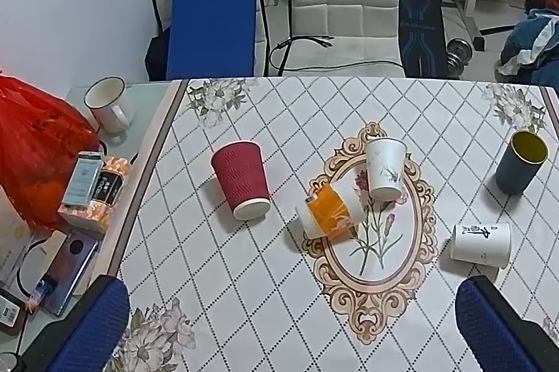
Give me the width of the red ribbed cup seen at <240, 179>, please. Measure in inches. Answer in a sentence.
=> To fit around the red ribbed cup seen at <240, 179>, the fingers should spread 2.9in.
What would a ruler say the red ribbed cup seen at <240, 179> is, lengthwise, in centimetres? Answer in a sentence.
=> The overall length of the red ribbed cup seen at <240, 179> works out to 12.9cm.
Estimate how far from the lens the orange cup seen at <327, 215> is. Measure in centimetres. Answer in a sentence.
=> Measured from the camera, the orange cup seen at <327, 215> is 57.4cm away.
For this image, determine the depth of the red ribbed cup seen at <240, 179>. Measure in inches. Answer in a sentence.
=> The red ribbed cup seen at <240, 179> lies at roughly 24.4in from the camera.
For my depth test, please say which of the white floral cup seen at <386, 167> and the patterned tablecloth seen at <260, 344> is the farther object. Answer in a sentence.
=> Of the white floral cup seen at <386, 167> and the patterned tablecloth seen at <260, 344>, the one sitting further away is the white floral cup.
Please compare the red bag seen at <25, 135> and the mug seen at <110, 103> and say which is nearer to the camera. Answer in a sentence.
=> Depth-wise, of the red bag seen at <25, 135> and the mug seen at <110, 103>, the nearer is the red bag.
